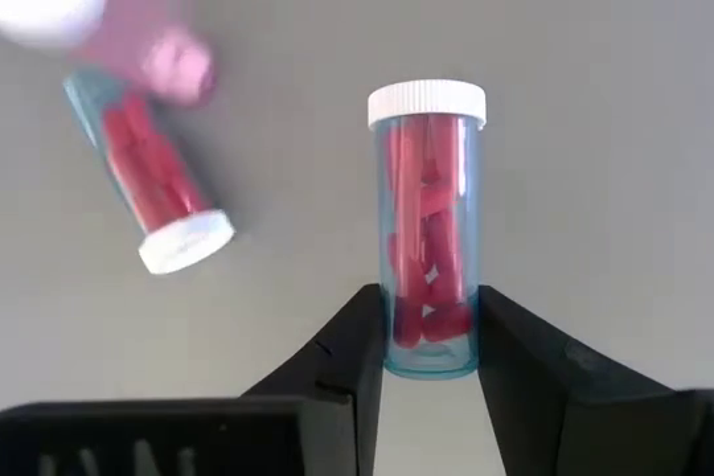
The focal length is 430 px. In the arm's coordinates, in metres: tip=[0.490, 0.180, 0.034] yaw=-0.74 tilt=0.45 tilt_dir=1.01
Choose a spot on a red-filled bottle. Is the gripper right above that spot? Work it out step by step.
Red-filled bottle: pixel (426, 226)
Where the gripper would land: (439, 308)
Gap right in the image ≈ -0.003 m
Gap up in the image ≈ 0.019 m
Image right, in the arm's axes = (cos(yaw), sin(yaw)) = (cos(-0.74), sin(-0.74)) = (0.738, -0.674)
Image up, in the arm's axes = (-sin(yaw), cos(yaw)) = (0.674, 0.738)
Move = gap right × image right + gap up × image up = -0.003 × (0.738, -0.674) + 0.019 × (0.674, 0.738) = (0.011, 0.016) m
New position = tip + move = (0.490, 0.180) + (0.011, 0.016) = (0.501, 0.196) m
Length of the move = √(0.011² + 0.016²) = 0.019 m
Lined up (within 0.02 m)? 0.019 < 0.02, so yes
